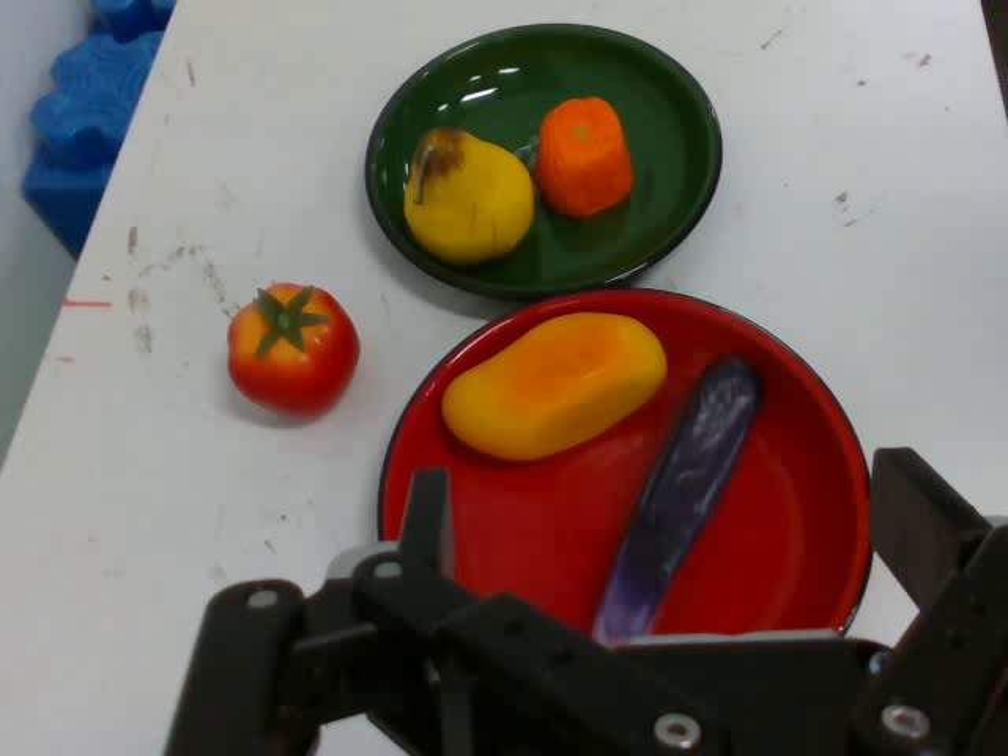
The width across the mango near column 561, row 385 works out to 6 cm.
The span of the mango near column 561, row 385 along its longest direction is 11 cm.
